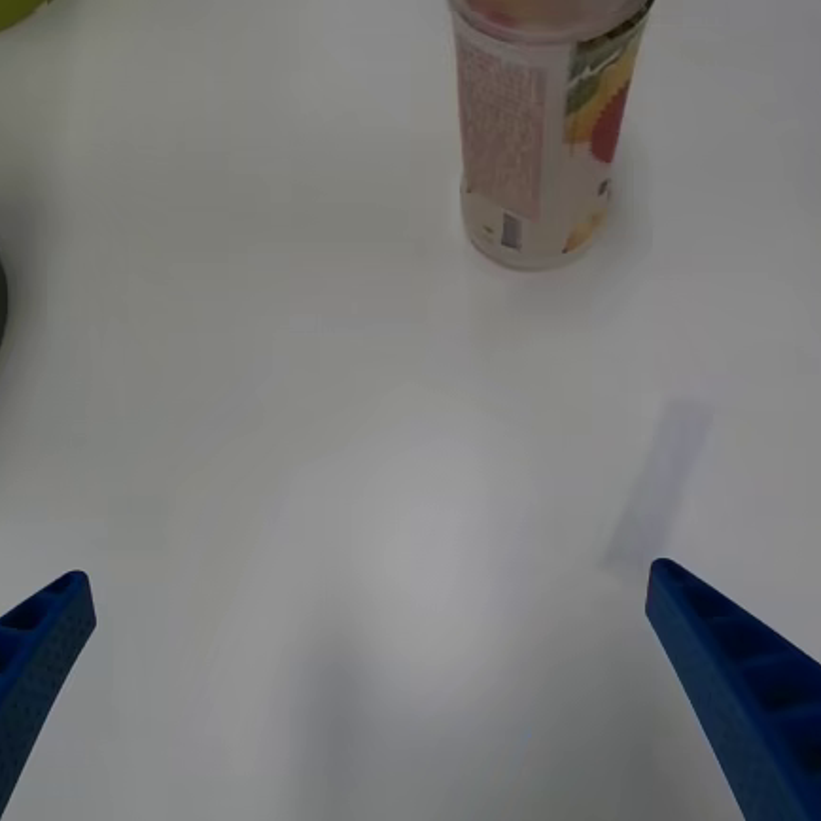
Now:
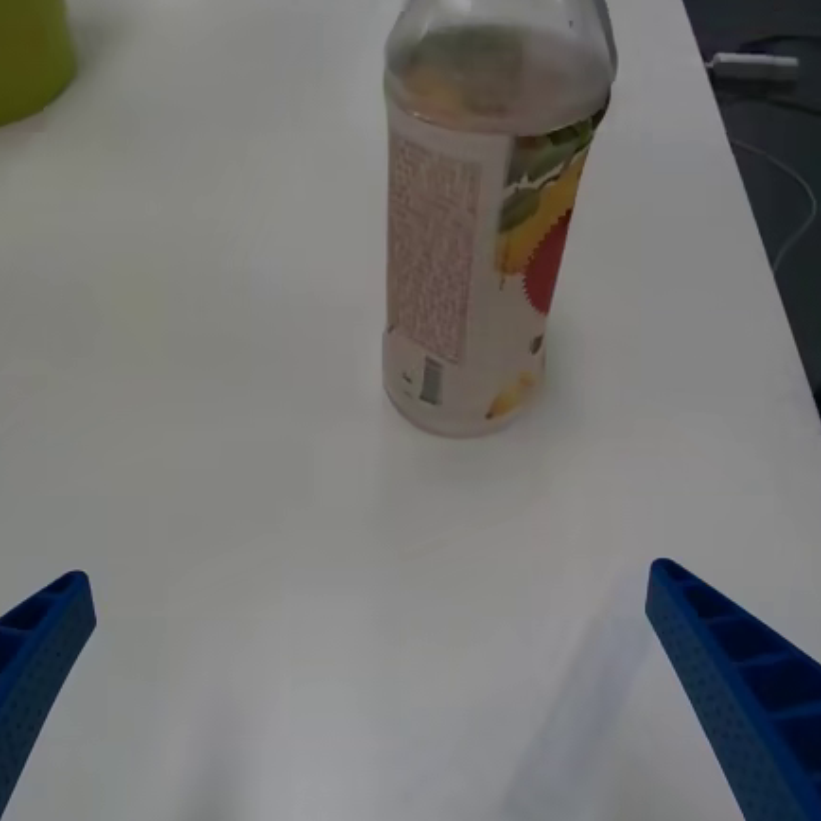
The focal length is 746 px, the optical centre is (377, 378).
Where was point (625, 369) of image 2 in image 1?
[687, 181]
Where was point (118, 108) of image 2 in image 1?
out of view
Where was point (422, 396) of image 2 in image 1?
[503, 242]
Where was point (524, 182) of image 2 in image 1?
[587, 72]
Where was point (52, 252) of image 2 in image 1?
[136, 141]
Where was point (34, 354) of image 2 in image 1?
[154, 248]
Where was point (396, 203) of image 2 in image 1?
[466, 94]
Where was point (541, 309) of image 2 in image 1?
[606, 160]
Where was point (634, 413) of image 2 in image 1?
[697, 224]
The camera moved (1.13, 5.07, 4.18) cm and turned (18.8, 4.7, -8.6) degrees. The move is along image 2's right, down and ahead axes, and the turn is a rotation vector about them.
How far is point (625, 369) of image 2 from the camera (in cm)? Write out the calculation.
Match in image 1: (687, 181)
Lens distortion: small
Without the rotation = (687, 181) rotated by (-18.8, -4.7, 8.6) degrees = (618, 473)
Shift in y = 473 − 369 = 104 px
Pixels from centre = 473 − 378 = 95 px
Depth = (focal length × move down − pixels from centre × move ahead) / shift = (746 × 5.07 − 95 × 4.18) / 104 = (3782.22 − 397.1) / 104 = 3385.12 / 104 = 32.5 cm
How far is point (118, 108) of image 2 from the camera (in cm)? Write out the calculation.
Match in image 1: out of view, so can't triangulate
Depth by eye ≈ 47.4 cm
